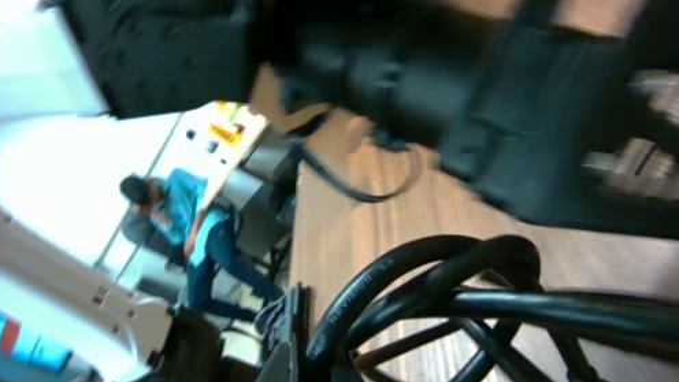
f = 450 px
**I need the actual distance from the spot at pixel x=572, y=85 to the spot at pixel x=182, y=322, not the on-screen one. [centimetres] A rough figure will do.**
37 cm

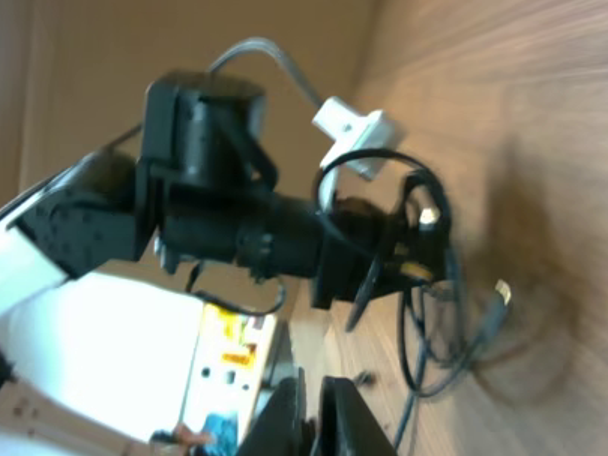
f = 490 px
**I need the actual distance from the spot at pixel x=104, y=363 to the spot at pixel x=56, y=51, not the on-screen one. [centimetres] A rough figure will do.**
220 cm

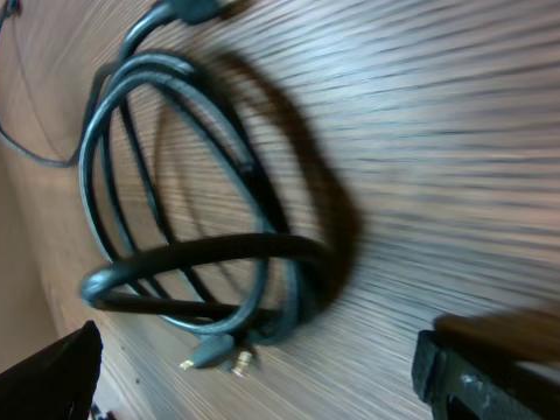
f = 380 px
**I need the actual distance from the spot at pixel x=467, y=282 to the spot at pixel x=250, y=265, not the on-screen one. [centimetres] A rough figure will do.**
8 cm

